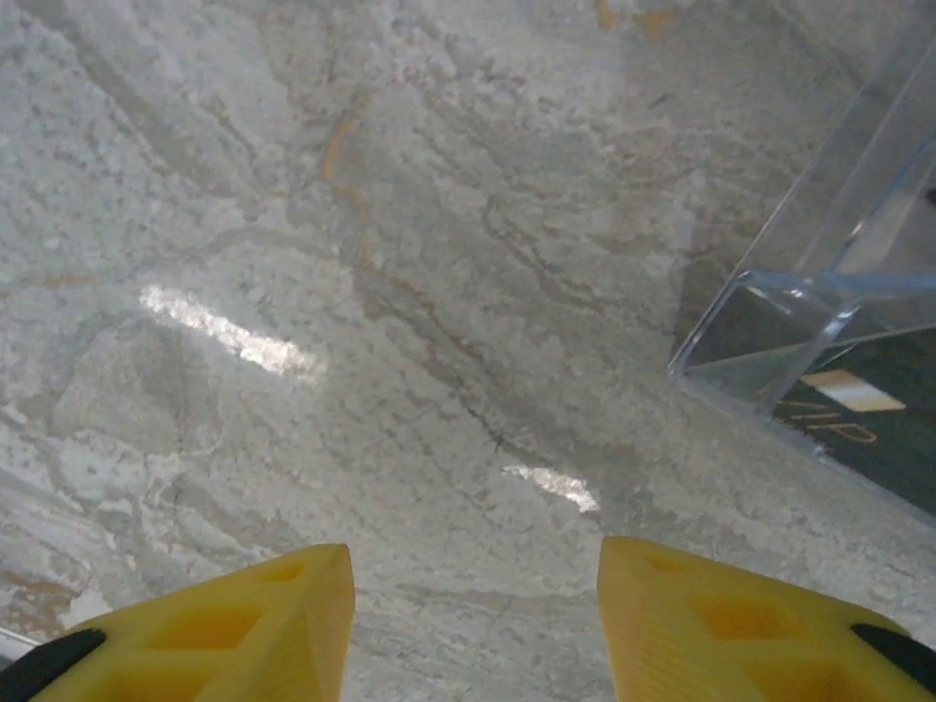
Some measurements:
What's the along-axis gap between the gripper tips and the thin dark credit cards located at (889,439)? In centimeters, please. Use a full sentence.
Counting only the direction the gripper points, the thin dark credit cards located at (889,439) is ahead of the jaw tips by 2.0 centimeters.

Does the thin dark credit cards located at (889,439) lie left or right of the jaws? Use a full sentence.
To reach the thin dark credit cards located at (889,439), the hand has to go right.

In the wrist camera, up or down from the end effector centerline, how far is the thin dark credit cards located at (889,439)? In centimeters, please. Use a full sentence.
In the wrist view, the vertical jog that puts the tool tip in line with the thin dark credit cards located at (889,439) is 1.1 centimeters up.

